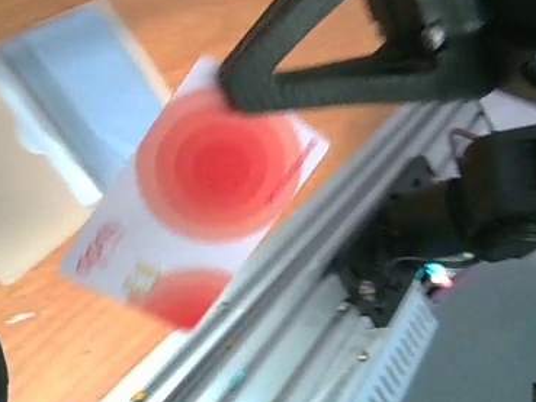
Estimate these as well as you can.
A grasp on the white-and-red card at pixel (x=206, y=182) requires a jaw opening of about 1.9 inches.
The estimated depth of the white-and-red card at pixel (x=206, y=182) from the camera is 7.2 inches.
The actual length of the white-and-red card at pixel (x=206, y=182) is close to 3.0 inches.
